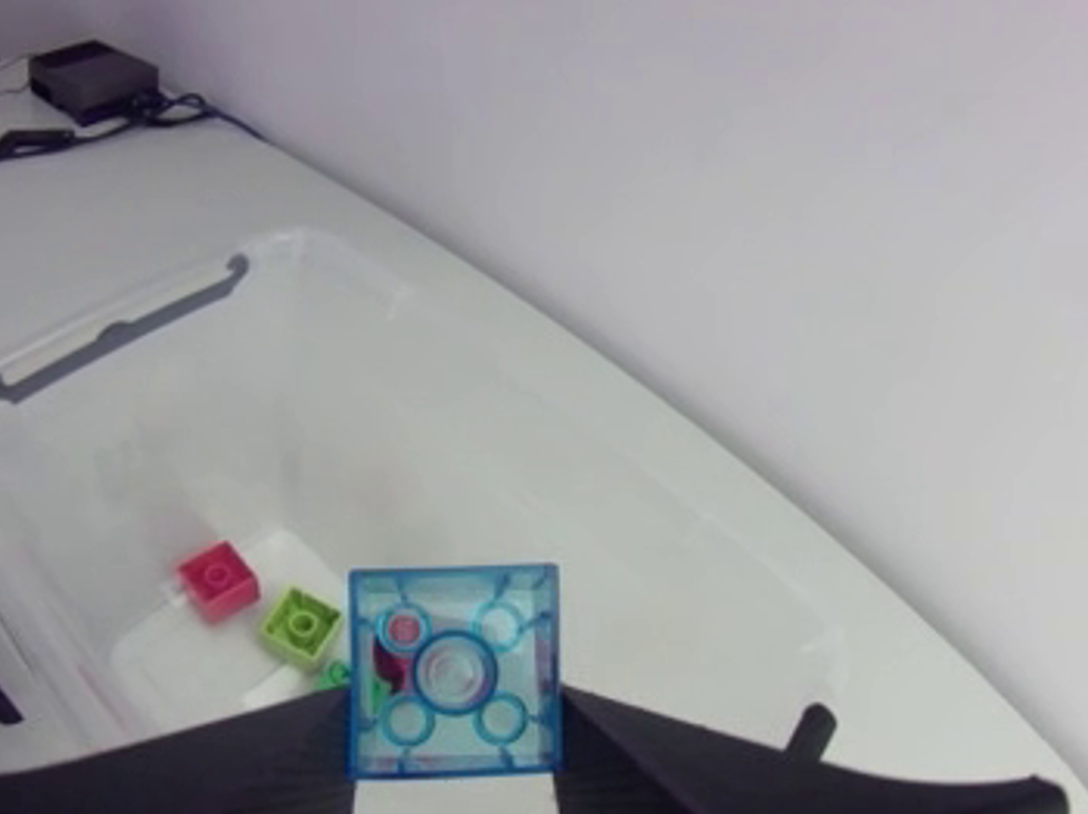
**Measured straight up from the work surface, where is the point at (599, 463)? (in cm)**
roughly 16.8 centimeters

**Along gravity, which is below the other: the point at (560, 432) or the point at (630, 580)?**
the point at (630, 580)

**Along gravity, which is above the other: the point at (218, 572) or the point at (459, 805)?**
the point at (218, 572)

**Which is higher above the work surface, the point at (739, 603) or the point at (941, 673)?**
the point at (739, 603)

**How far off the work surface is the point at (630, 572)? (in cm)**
roughly 14.0 centimeters

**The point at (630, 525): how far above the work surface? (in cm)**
roughly 15.6 centimeters

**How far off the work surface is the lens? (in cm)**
roughly 33.6 centimeters

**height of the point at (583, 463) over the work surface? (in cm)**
roughly 16.5 centimeters

